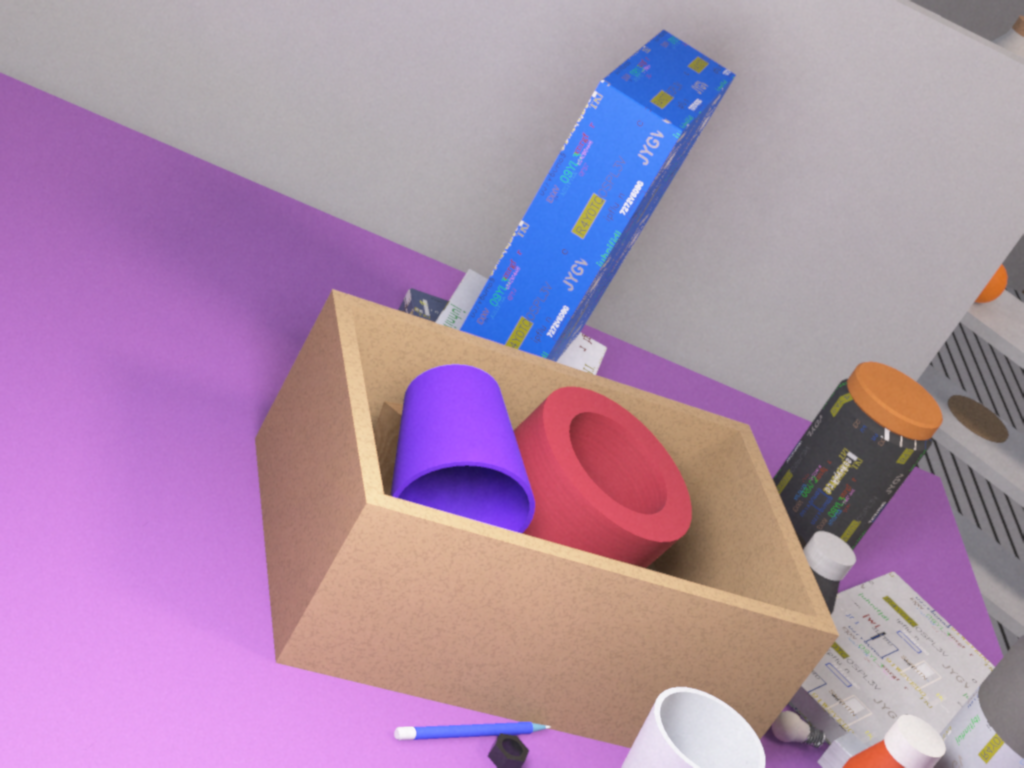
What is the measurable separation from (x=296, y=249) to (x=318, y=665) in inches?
17.73

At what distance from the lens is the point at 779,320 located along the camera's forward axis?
1737 mm

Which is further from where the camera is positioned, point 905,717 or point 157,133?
point 157,133

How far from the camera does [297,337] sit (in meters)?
1.33

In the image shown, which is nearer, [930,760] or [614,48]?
[930,760]

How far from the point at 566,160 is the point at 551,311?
0.334 ft

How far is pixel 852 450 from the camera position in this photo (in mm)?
1354

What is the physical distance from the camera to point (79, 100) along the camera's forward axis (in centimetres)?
161.2

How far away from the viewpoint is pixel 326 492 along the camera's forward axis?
1055mm

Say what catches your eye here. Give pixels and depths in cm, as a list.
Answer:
- box (598,197): 120.4 cm
- pen (466,730): 107.1 cm

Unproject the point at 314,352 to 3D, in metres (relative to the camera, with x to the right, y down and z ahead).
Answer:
(-0.118, -0.019, 1.148)

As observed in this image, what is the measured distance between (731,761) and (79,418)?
42.8 centimetres

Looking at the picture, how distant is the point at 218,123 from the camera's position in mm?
1625

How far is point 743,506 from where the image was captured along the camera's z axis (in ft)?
4.01

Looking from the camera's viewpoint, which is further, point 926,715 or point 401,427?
point 926,715

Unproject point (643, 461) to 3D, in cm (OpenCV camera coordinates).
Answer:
(8.1, 4.7, 118.1)

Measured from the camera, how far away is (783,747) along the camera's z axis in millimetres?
1213

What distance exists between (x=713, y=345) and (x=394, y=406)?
63.4 cm
